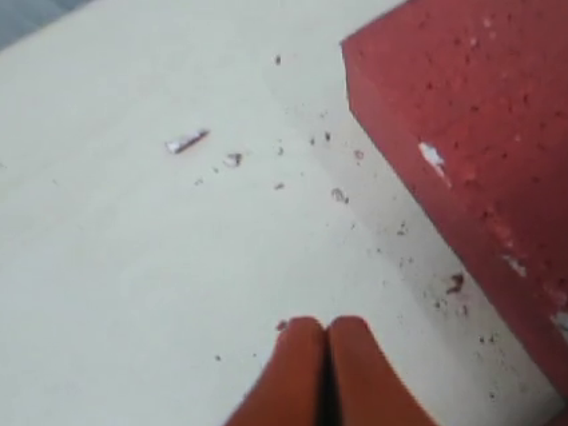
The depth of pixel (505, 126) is 15.6 centimeters.
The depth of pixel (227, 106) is 22.3 centimeters.
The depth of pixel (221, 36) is 23.0 centimeters.
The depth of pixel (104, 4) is 24.0 centimeters.
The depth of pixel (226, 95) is 22.4 centimeters.
